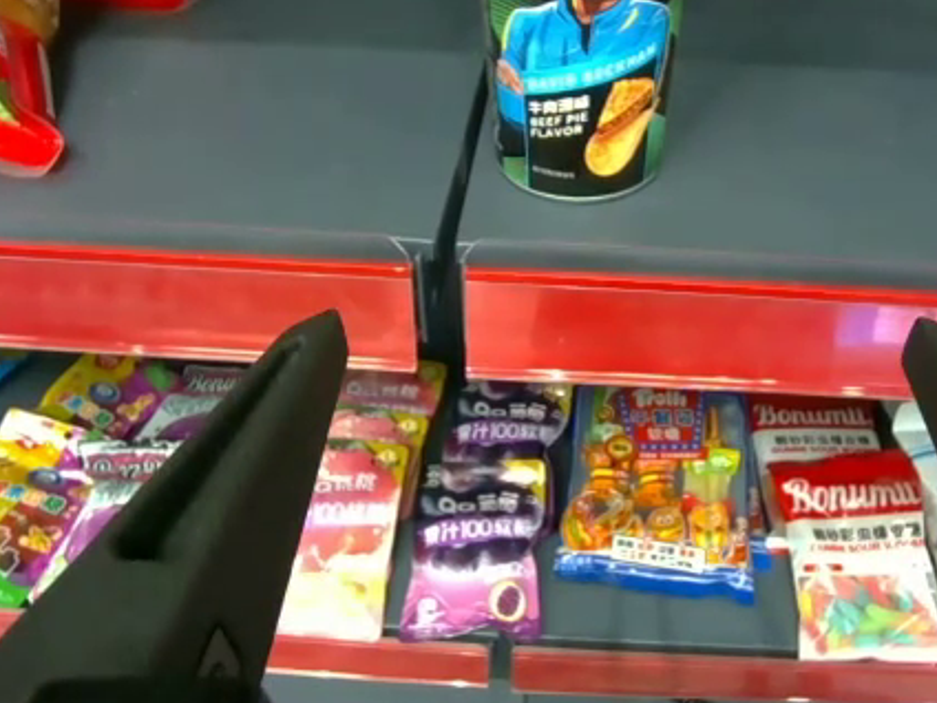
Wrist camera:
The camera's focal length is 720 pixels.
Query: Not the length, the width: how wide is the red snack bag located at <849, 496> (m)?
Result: Roughly 0.110 meters.
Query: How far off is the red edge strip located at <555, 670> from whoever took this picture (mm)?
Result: Roughly 570 millimeters.
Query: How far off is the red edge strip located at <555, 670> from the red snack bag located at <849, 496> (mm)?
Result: Roughly 280 millimeters.
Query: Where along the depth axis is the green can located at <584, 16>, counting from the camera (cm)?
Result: Roughly 21.3 centimeters.
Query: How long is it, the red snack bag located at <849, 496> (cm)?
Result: Roughly 16.2 centimeters.
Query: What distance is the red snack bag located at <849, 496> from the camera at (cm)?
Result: Roughly 60.3 centimeters.
